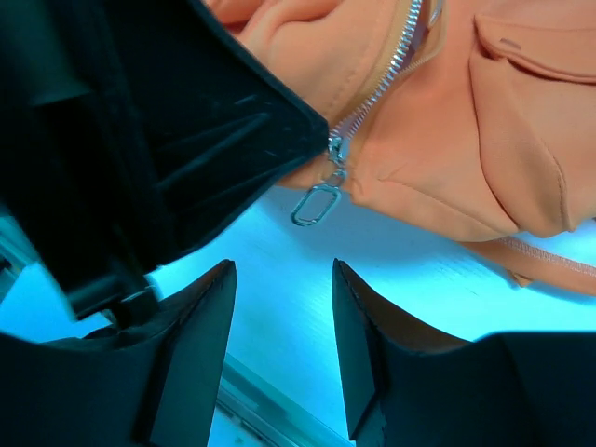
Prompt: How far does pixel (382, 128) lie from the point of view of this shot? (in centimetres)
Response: Around 17.4 cm.

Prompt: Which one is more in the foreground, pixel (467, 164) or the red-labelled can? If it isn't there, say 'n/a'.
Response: n/a

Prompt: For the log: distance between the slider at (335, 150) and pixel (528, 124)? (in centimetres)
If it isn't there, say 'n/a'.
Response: Around 11.2 cm.

